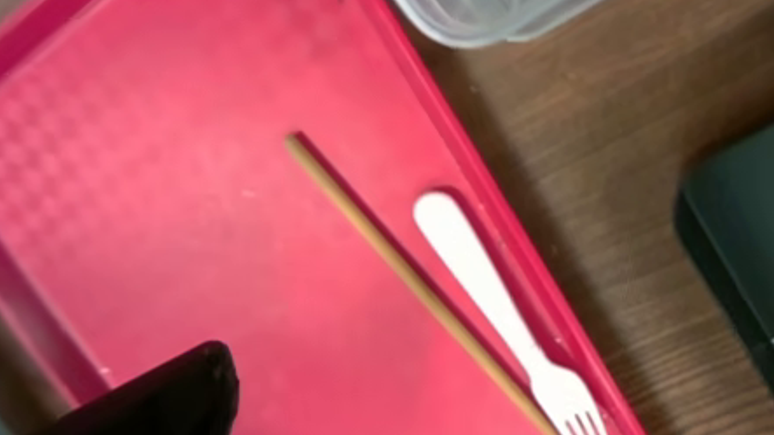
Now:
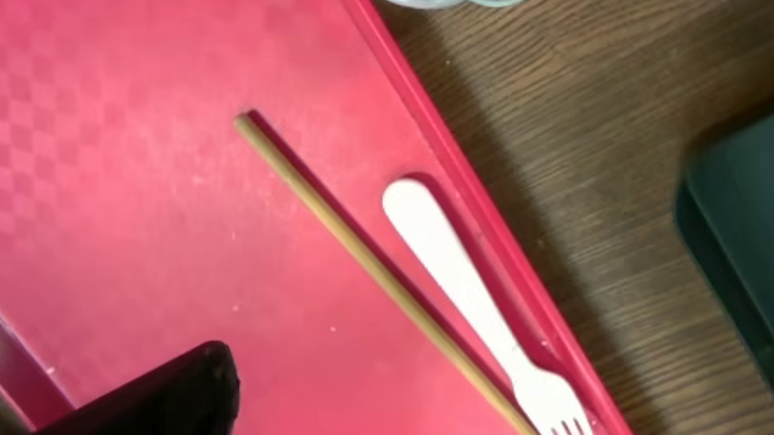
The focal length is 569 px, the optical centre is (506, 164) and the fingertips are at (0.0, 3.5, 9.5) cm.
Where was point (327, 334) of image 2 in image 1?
[358, 333]
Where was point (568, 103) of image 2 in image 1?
[579, 126]
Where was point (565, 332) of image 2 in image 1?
[578, 331]
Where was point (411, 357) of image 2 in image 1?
[437, 355]
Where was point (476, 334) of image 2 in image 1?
[497, 333]
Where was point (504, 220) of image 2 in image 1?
[523, 229]
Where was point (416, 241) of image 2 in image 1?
[444, 248]
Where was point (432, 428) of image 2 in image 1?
[456, 423]
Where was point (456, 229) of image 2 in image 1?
[480, 237]
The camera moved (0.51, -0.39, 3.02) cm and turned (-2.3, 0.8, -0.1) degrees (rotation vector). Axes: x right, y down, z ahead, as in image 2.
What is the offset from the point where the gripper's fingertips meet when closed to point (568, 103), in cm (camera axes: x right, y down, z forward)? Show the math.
Same point in image 1: (579, 126)
Lens distortion: small
Corrected for the turn = (579, 126) rotated by (2.3, -0.8, 0.1) degrees = (571, 103)
Disparity in x = 571 - 568 = 3 px, too small to triangulate
Depth by eye: about 23.0 cm
Right of the camera = (x - centre x) * depth / focal length = (568 - 506) * 23.0 / 569 = 2.5 cm
Down from the camera = (y - centre y) * depth / focal length = (103 - 164) * 23.0 / 569 = -2.5 cm
From the fingertips = (right, down, depth) - fingertips = (2.5, -2.5, 23.0) - (0.0, 3.5, 9.5) = (2.5, -6.0, 13.5) cm
Would closing now pinch that exact spot? no
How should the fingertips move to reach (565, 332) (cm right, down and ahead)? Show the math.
Same point in image 1: (578, 331)
Lens distortion: small
Corrected for the turn = (578, 331) rotated by (2.3, -0.8, 0.1) degrees = (569, 306)
Disparity in y = 306 - 332 = -26 px
Pixels from centre = 306 - 164 = 142 px
Depth = (focal length * move down - pixels from centre * move ahead) / disparity = (569 * (-0.39) - 142 * 3.02) / (-26) = (-221.91 - 428.84) / (-26) = -650.75 / (-26) = 25.0 cm
Right of the camera = (x - centre x) * depth / focal length = (565 - 506) * 25.0 / 569 = 2.6 cm
Down from the camera = (y - centre y) * depth / focal length = (332 - 164) * 25.0 / 569 = 7.4 cm
From the fingertips = (right, down, depth) - fingertips = (2.6, 7.4, 25.0) - (0.0, 3.5, 9.5) = (2.6, 3.9, 15.5) cm
Would closing now pinch that exact spot? no
